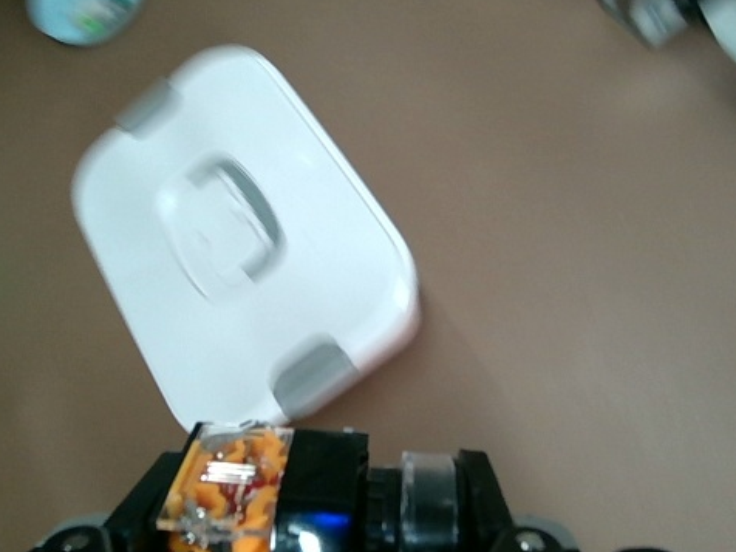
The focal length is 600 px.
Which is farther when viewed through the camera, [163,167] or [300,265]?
[163,167]

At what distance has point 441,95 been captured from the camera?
67.2 cm

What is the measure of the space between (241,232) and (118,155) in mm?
185

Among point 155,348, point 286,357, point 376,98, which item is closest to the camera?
point 286,357

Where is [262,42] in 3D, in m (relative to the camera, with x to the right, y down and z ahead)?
(-0.139, -0.306, 0.774)

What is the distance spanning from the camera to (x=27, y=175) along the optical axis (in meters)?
0.85

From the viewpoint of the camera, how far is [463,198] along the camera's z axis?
63.3cm

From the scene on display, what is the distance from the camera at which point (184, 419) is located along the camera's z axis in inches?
19.60

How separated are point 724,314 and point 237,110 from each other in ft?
1.59

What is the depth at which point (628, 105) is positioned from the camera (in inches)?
23.73

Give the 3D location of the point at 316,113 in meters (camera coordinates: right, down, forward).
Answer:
(-0.063, -0.197, 0.719)

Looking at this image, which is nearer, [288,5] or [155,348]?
[155,348]

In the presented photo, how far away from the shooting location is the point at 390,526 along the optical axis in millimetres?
128

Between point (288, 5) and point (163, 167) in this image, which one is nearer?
point (163, 167)

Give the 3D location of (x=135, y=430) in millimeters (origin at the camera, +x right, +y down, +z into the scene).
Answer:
(-267, 177, 687)

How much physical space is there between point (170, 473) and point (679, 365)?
1.668 ft

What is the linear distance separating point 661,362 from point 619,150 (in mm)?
212

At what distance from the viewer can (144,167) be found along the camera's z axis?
592mm

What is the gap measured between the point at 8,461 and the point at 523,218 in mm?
675

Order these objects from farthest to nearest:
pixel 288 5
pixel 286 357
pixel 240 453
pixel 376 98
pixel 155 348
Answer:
pixel 288 5 > pixel 376 98 > pixel 155 348 > pixel 286 357 > pixel 240 453

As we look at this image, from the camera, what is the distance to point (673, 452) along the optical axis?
0.52 m

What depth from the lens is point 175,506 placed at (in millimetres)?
124
